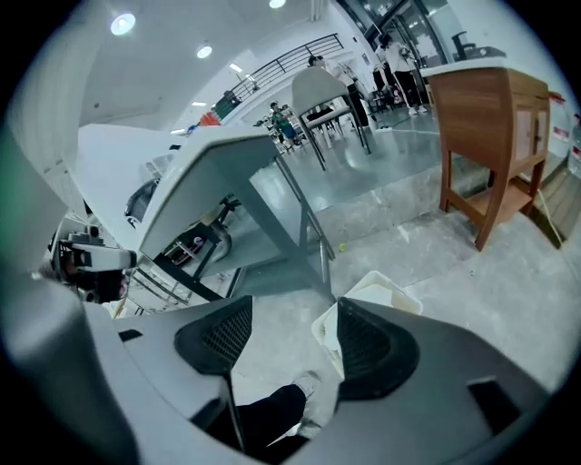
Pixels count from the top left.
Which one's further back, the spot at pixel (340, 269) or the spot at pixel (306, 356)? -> the spot at pixel (340, 269)
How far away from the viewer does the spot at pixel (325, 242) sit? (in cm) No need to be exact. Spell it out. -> seventy-six centimetres
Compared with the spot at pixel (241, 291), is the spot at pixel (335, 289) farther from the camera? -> no
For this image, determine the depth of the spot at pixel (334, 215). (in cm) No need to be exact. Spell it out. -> seventy-six centimetres
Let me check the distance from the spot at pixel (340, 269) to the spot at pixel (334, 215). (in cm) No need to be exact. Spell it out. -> thirty-two centimetres
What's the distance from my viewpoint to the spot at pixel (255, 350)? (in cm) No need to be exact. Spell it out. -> sixty-three centimetres
